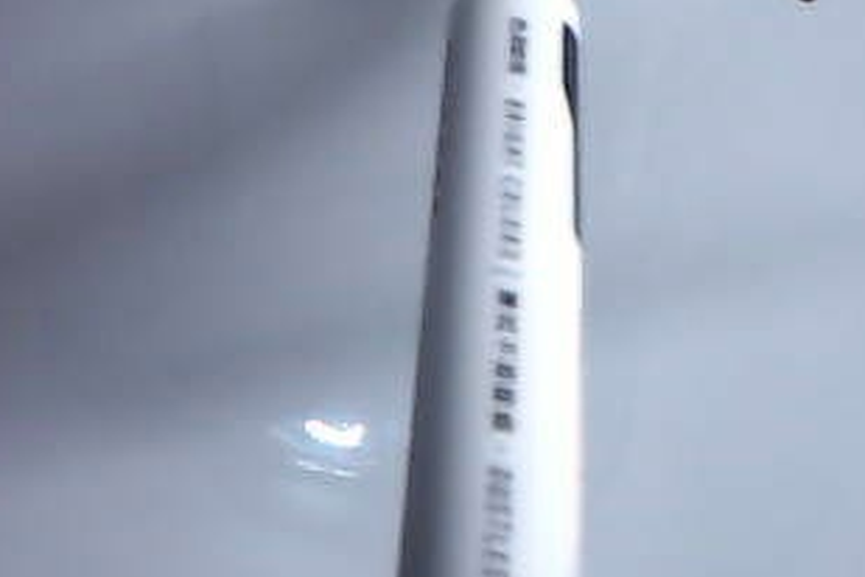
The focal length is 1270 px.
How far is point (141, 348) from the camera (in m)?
0.252
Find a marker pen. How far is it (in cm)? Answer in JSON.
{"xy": [491, 527], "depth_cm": 9.9}
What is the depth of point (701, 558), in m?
0.254
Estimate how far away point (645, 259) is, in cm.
20.4
